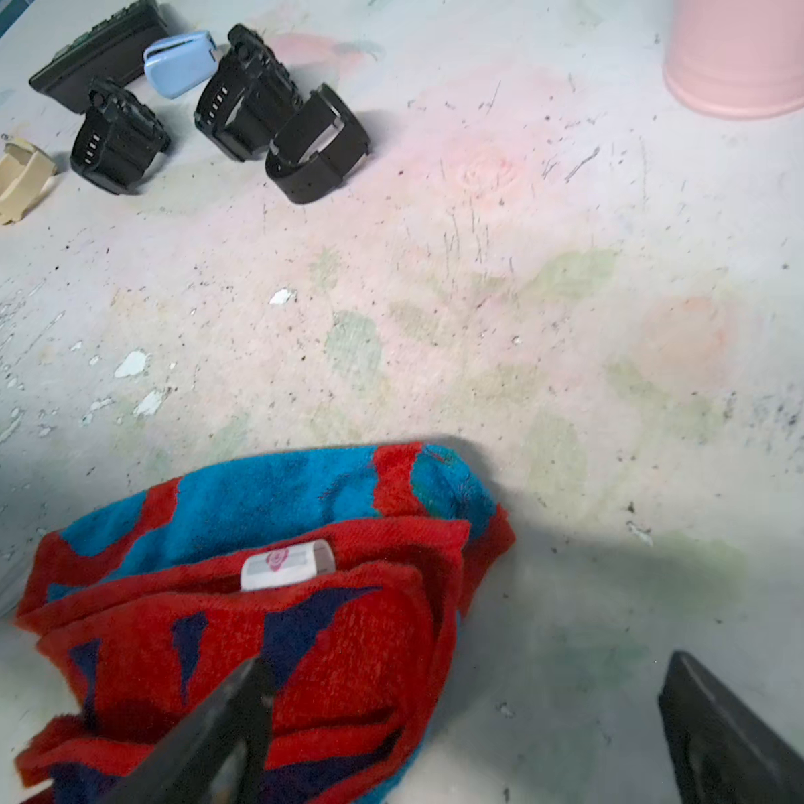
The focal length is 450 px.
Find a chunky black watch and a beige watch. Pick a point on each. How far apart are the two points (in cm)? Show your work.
Chunky black watch: pixel (248, 102), depth ≈ 30.1 cm
Beige watch: pixel (12, 188), depth ≈ 35.6 cm
Difference in the image plane ≈ 21.3 cm
Depth difference = 35.6 - 30.1 = 5.5 cm
Distance = √(difference in the image plane² + depth difference²) = √(21.3² + 5.5²) = 22.0 cm
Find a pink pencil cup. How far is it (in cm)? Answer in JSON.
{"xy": [758, 57], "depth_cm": 22.0}
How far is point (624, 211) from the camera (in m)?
0.236
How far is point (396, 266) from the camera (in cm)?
25.7
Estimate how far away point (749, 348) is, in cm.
19.4
